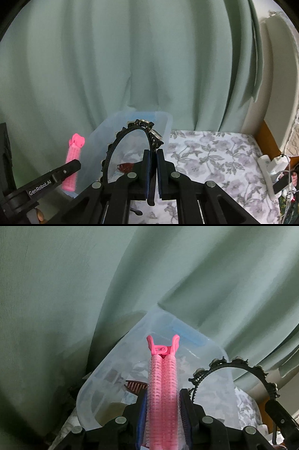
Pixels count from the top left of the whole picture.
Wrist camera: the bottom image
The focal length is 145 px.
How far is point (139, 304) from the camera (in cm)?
36.4
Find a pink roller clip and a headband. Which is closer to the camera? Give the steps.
Pink roller clip: at (163, 401), depth ≈ 10.6 cm
Headband: at (235, 363), depth ≈ 16.5 cm
Comparison: 10.6 < 16.5
Answer: pink roller clip
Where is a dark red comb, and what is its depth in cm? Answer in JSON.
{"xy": [135, 386], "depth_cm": 33.5}
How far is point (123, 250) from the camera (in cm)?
21.3
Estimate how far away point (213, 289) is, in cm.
35.0
